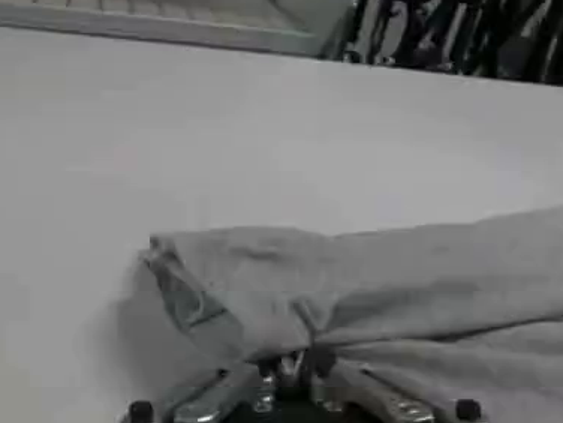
The depth at pixel (105, 260) is 9.7 in.
The picture puts pixel (316, 143) at a depth of 15.8 in.
The Euclidean distance from pixel (267, 191) to pixel (84, 171) measures 4.6 in.
